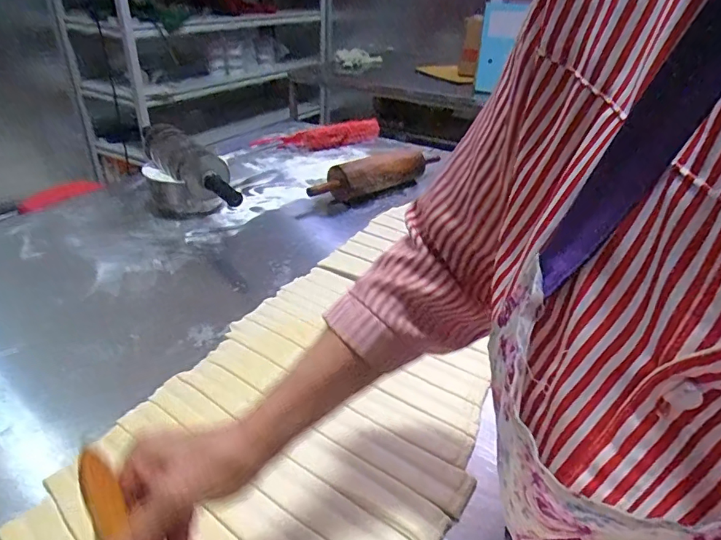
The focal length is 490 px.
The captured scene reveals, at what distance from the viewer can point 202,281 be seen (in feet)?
2.684

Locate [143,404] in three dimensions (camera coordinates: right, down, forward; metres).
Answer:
(-0.255, 0.158, 0.570)

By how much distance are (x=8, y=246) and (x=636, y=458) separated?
1.002 meters

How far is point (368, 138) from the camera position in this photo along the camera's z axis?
1534mm

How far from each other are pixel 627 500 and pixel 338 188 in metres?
0.934

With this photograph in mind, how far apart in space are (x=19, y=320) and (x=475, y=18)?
8.443 ft

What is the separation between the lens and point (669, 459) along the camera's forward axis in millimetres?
182

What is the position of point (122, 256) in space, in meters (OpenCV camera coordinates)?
(-0.427, -0.025, 0.871)

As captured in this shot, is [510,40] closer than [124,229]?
No

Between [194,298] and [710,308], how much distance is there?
71.4cm

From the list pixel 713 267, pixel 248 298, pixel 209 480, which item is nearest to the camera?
pixel 713 267

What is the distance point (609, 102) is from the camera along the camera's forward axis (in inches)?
8.67

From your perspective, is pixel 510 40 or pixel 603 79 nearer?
pixel 603 79

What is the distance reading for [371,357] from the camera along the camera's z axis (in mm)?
376

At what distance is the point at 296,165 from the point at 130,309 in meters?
0.686

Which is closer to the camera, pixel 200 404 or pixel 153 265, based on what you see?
pixel 200 404

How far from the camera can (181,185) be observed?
0.976 m

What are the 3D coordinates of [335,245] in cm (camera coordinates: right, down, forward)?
(-4.8, -4.7, 91.8)

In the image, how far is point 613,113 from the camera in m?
0.216

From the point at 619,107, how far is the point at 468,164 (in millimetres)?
130

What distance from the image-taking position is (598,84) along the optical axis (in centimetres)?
22.4

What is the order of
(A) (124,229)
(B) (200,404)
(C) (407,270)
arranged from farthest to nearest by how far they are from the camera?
(A) (124,229) → (B) (200,404) → (C) (407,270)

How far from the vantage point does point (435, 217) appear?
0.366 meters
